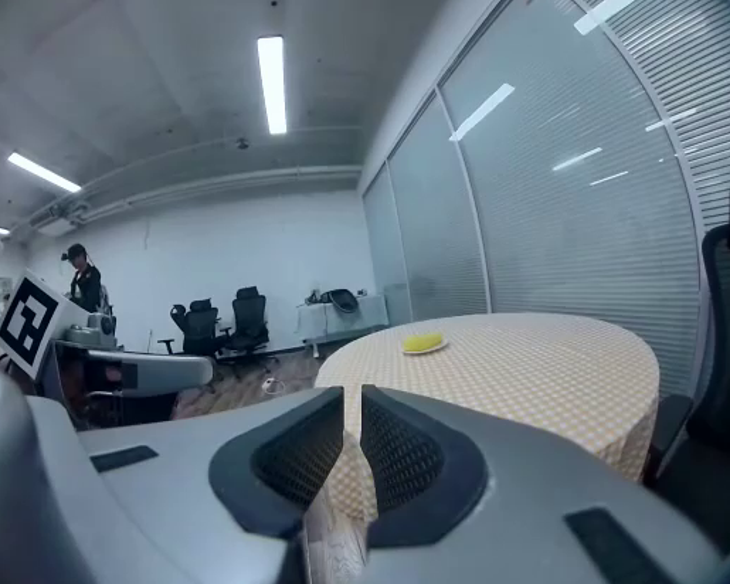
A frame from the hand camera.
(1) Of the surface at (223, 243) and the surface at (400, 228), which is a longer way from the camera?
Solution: The surface at (223, 243)
